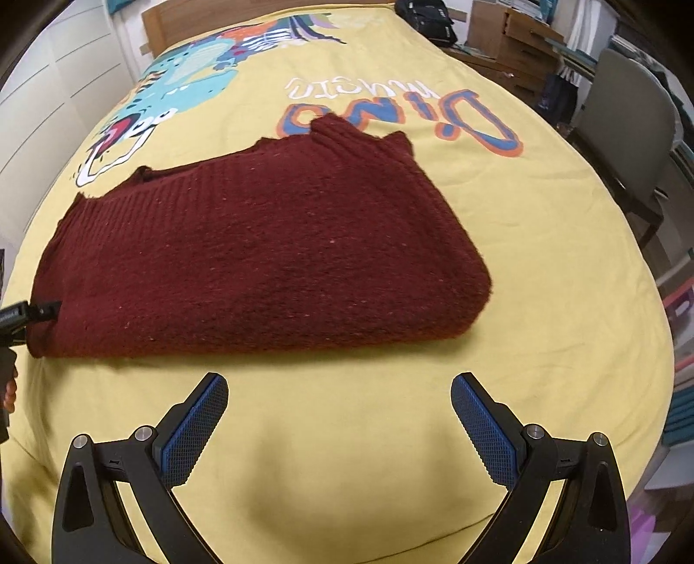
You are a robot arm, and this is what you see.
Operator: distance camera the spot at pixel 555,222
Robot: The depth is 0.220 metres.
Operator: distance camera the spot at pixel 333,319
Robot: The depth is 0.165 metres.
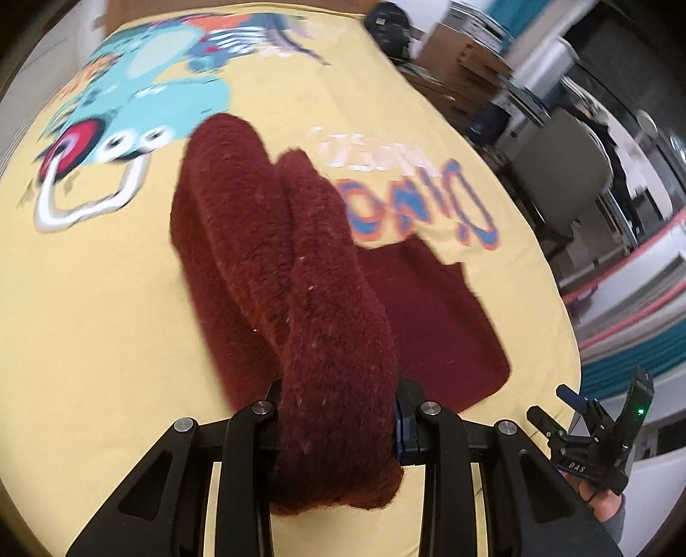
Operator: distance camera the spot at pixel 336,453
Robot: The depth is 0.062 metres.
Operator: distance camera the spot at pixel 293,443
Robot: The depth is 0.062 metres.
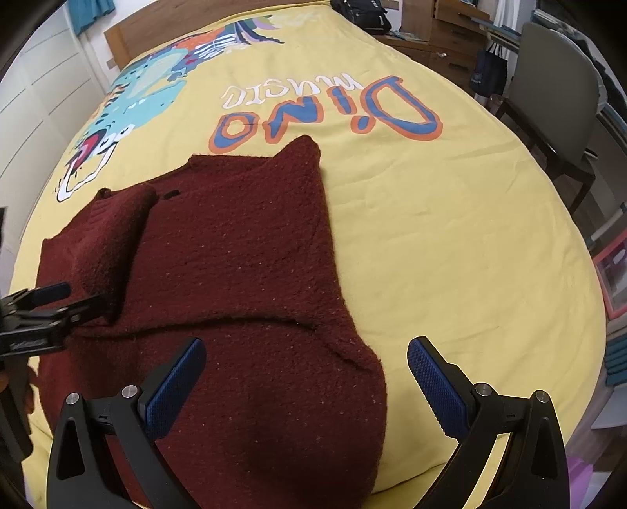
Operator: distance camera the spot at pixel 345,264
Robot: The depth is 0.206 metres.
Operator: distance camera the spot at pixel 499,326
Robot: The depth is 0.167 metres.
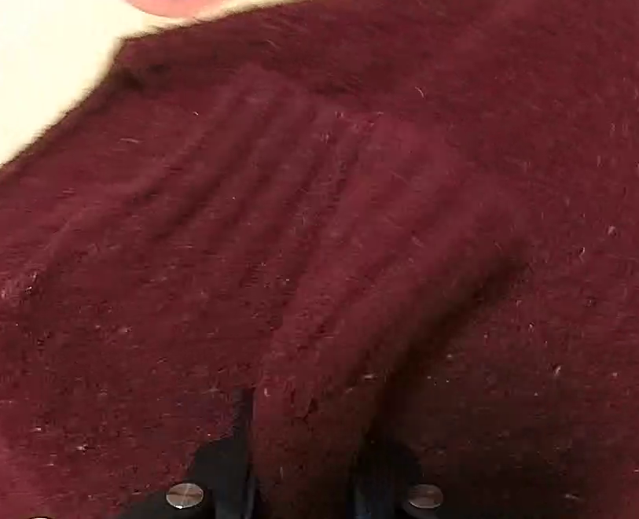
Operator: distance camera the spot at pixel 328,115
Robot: The depth is 0.124 metres.
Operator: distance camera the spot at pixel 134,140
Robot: The depth is 0.130 metres.
